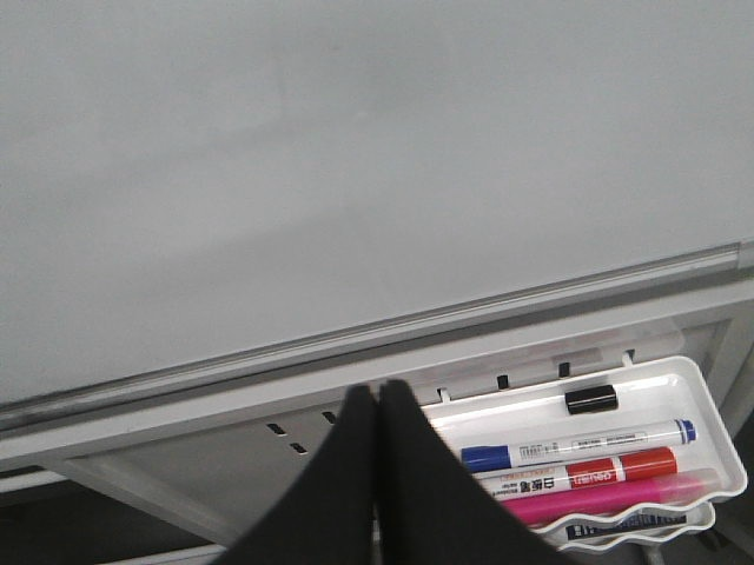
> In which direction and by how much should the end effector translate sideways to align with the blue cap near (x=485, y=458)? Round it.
That's 7 centimeters to the right.
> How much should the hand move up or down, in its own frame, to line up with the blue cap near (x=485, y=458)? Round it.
Moving 18 centimeters down aligns it.
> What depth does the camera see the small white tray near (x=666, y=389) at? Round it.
Approximately 38 centimeters.
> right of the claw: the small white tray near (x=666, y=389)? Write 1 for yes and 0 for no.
1
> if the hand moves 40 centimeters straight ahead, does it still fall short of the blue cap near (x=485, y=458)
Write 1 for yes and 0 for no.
0
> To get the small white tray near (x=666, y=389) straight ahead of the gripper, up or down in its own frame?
The gripper should go down.
